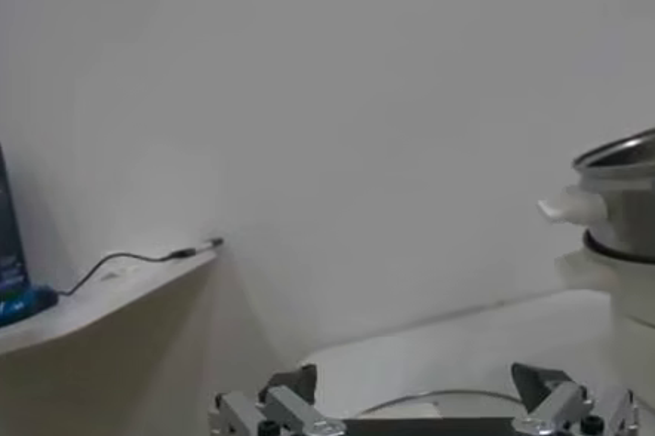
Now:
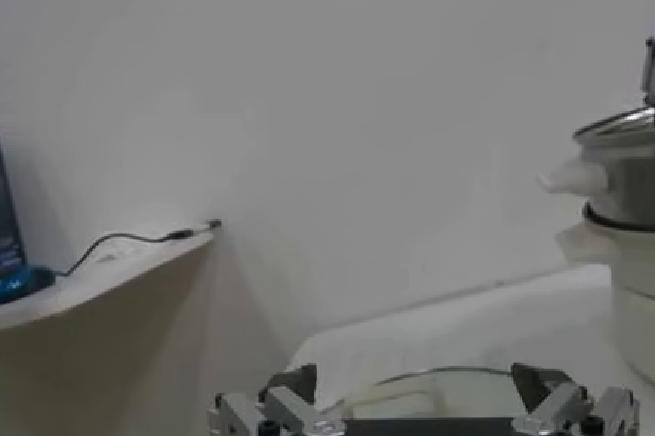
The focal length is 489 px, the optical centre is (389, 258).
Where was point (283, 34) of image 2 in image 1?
[286, 57]
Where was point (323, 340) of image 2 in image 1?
[326, 356]
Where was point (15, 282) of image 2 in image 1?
[18, 303]
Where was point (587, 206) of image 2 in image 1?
[587, 234]
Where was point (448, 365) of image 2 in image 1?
[449, 387]
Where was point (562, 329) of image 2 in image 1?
[562, 352]
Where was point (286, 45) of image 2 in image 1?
[289, 67]
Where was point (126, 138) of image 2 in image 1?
[130, 157]
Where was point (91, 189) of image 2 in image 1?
[94, 207]
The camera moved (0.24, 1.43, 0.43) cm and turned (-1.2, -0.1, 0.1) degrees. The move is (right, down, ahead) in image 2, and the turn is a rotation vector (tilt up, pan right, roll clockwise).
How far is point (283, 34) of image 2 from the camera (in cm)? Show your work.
In image 1: (286, 57)
Lens distortion: small
Corrected for the turn = (286, 57) rotated by (1.2, 0.1, -0.1) degrees = (286, 45)
Shift in y = 45 − 34 = 11 px
Pixels from centre = 45 − 258 = -213 px
Depth = (focal length × move down − pixels from centre × move ahead) / shift = (489 × 1.43 − (-213) × 0.43) / 11 = (699.27 − (-91.59)) / 11 = 790.86 / 11 = 71.9 cm
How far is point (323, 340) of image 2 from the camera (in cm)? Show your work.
In image 1: (326, 356)
Lens distortion: small
Corrected for the turn = (326, 356) rotated by (1.2, 0.1, -0.1) degrees = (327, 345)
Shift in y = 345 − 340 = 5 px, too small to triangulate
Depth by eye ≈ 74.8 cm
